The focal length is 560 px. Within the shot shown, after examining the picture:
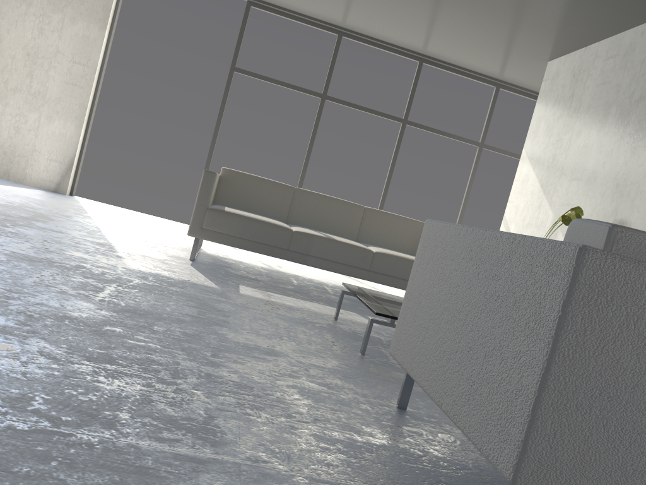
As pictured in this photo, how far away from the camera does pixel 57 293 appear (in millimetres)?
1995

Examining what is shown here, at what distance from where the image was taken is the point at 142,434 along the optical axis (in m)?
1.14

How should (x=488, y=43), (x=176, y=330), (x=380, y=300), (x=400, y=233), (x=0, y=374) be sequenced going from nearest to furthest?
(x=0, y=374) → (x=176, y=330) → (x=380, y=300) → (x=400, y=233) → (x=488, y=43)

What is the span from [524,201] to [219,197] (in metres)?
2.84

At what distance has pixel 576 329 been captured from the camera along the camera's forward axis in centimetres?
96

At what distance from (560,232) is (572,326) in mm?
3881

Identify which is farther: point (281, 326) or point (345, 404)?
point (281, 326)

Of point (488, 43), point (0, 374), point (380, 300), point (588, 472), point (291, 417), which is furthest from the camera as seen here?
point (488, 43)

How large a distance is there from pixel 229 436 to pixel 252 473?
0.51ft

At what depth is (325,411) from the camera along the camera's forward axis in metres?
1.55

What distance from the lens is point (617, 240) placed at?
3.37 feet

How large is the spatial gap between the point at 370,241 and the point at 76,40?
365 cm

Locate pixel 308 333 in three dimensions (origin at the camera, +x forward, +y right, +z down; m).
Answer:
(2.45, -0.06, 0.40)

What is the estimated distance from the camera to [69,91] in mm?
5598

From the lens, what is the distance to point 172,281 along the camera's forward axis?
278cm

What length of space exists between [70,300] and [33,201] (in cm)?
296

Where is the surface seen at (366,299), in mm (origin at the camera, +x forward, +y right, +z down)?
(2600, 201, 262)

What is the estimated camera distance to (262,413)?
1.41 metres

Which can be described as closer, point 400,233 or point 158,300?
point 158,300

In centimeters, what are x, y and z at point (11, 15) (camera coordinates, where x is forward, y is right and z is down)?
(545, -303, -221)

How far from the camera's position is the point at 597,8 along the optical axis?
413 centimetres

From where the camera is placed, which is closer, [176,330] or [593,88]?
[176,330]

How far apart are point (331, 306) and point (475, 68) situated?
4.07 meters
